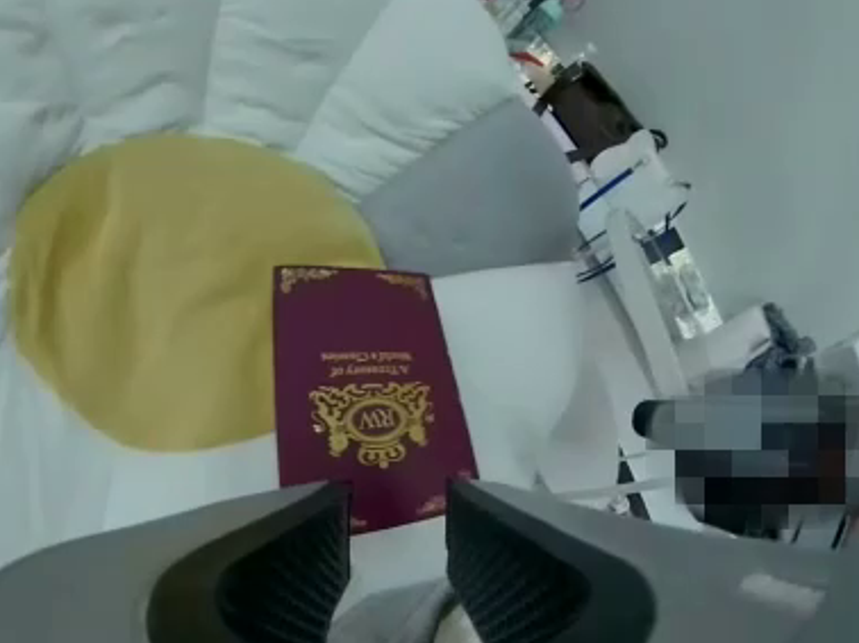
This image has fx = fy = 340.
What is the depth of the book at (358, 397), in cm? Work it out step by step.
Physical span ≈ 15.0 cm
Edges: (276, 402), (460, 393)
Span in the image = √((460 − 276)² + (402 − 393)²) = 184 px
Depth = focal length × physical span / span in the image = 340 × 15.0 / 184 = 27.7 cm
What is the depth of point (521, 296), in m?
0.432
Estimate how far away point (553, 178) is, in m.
0.470
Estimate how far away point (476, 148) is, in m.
0.454
